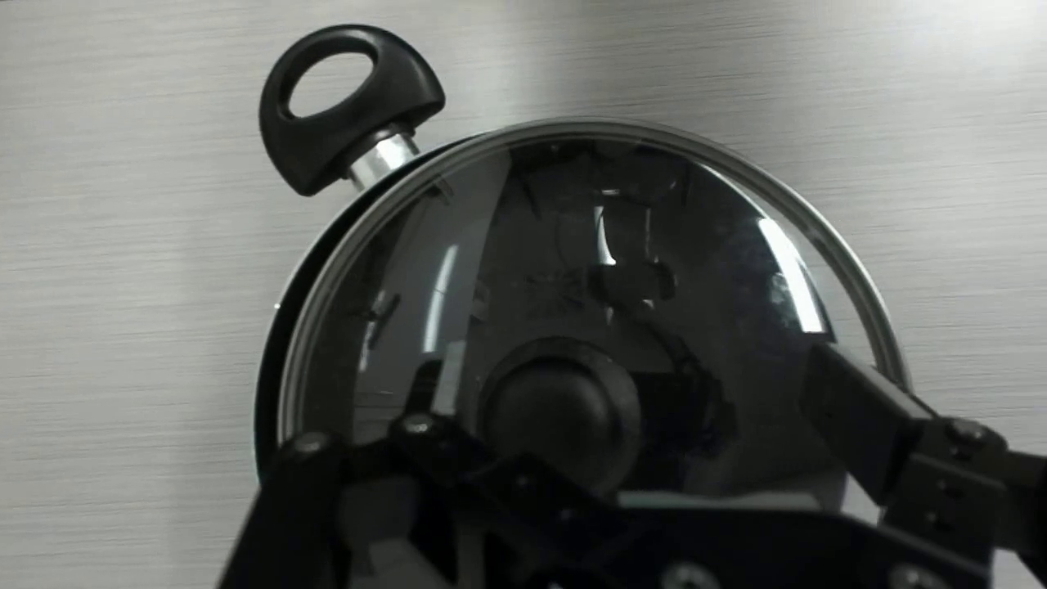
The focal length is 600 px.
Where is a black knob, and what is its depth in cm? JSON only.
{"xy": [314, 144], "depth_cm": 26.7}
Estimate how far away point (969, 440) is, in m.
0.113
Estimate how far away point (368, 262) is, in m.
0.265
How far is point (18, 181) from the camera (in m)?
0.397
